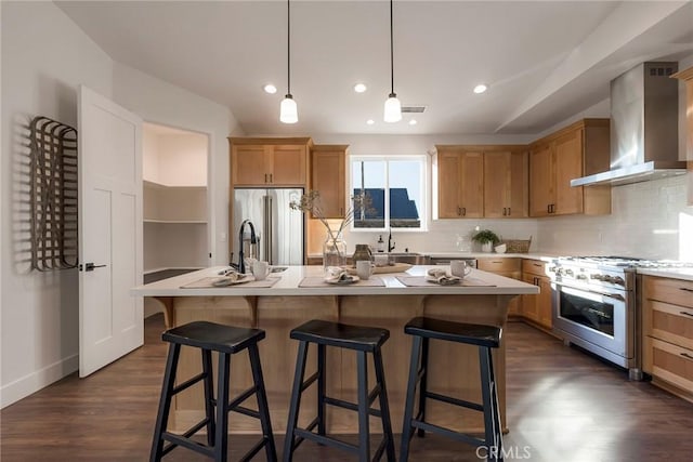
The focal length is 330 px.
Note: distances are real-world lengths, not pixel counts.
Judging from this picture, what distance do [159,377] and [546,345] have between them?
367 cm

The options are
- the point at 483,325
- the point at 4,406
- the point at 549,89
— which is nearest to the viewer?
the point at 483,325

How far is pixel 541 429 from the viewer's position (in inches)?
77.7

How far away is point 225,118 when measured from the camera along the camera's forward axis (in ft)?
13.9

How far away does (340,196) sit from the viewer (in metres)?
4.65

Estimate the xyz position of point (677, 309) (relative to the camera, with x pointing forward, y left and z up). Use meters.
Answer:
(2.32, -2.35, -0.56)

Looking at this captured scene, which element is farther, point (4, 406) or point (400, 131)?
point (400, 131)

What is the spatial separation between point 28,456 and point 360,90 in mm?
3811

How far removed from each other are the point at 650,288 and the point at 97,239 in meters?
4.50

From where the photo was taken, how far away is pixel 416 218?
5211mm

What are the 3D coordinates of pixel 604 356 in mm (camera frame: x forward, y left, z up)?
(2816, -2229, -1084)

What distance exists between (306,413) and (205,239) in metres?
3.61

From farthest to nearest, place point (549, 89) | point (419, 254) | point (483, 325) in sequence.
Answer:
point (419, 254) > point (549, 89) > point (483, 325)

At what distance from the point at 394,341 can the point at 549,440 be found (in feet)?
3.39

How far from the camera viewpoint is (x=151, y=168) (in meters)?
4.75

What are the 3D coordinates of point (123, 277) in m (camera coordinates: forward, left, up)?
(3.13, 2.14, -0.45)

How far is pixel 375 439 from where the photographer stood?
188 centimetres

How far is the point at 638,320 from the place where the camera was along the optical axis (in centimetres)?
262

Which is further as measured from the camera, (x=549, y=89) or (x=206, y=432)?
(x=549, y=89)

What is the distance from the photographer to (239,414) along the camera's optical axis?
6.45ft

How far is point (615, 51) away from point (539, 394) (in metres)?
2.71

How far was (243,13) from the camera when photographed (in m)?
2.48

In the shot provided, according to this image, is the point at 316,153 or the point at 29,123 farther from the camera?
the point at 316,153
